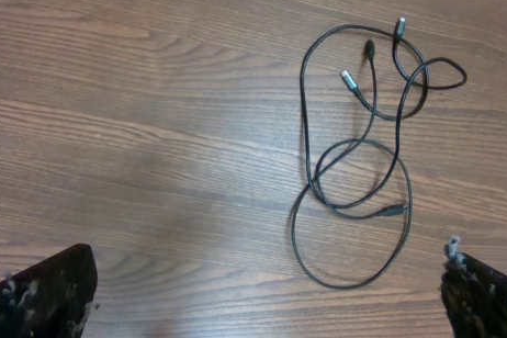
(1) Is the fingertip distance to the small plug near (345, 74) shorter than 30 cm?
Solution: Nope.
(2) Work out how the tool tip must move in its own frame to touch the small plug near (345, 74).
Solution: Right 10.0 cm, down 6.6 cm and forward 42.9 cm.
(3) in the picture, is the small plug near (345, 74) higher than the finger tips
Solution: Yep.
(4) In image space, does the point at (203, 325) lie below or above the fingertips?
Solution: Below.
